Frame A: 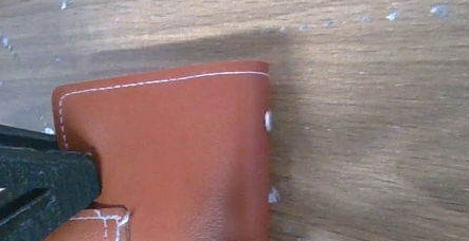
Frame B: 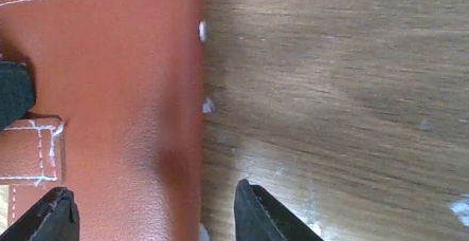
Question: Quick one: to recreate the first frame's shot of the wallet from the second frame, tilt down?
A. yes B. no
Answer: B

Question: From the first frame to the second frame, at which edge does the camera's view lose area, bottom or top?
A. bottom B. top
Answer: B

